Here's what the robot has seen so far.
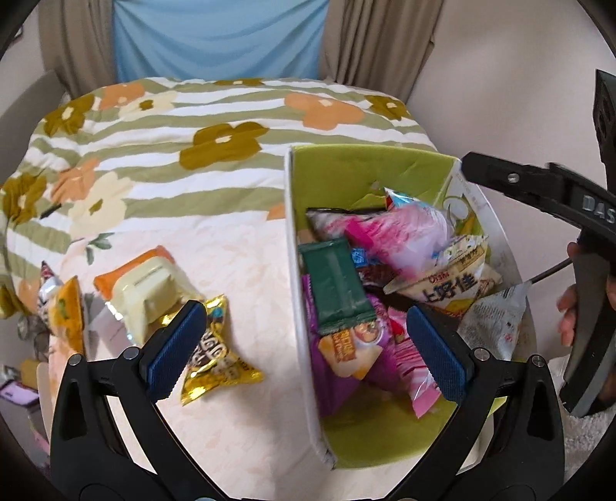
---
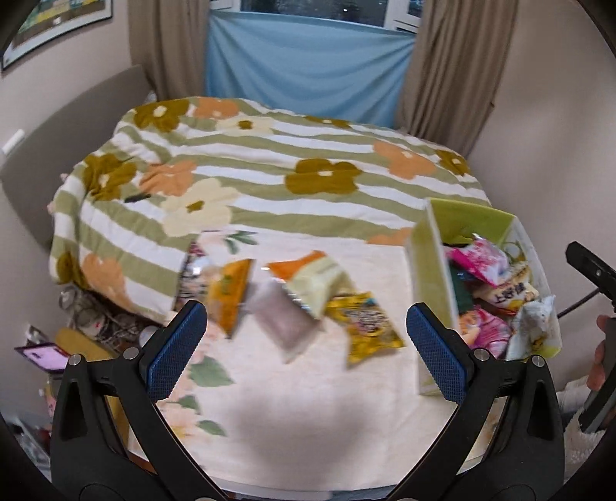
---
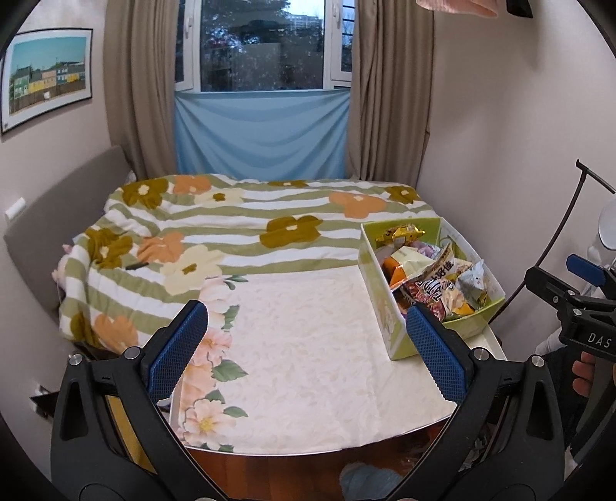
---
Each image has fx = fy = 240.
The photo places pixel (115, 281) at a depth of 69 cm.
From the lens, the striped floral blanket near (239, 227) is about 106 cm away.
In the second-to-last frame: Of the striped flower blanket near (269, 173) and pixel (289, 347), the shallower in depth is pixel (289, 347).
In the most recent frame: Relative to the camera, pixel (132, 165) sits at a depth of 130 cm.
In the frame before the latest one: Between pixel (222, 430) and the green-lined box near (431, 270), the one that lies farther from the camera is the green-lined box near (431, 270).
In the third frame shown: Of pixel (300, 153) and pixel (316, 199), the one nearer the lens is pixel (316, 199).
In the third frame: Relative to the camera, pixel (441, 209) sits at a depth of 134 cm.
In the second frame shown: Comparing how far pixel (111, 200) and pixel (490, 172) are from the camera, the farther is pixel (490, 172).
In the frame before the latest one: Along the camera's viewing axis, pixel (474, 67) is 85 cm out.
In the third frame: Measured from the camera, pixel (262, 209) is 116 cm away.
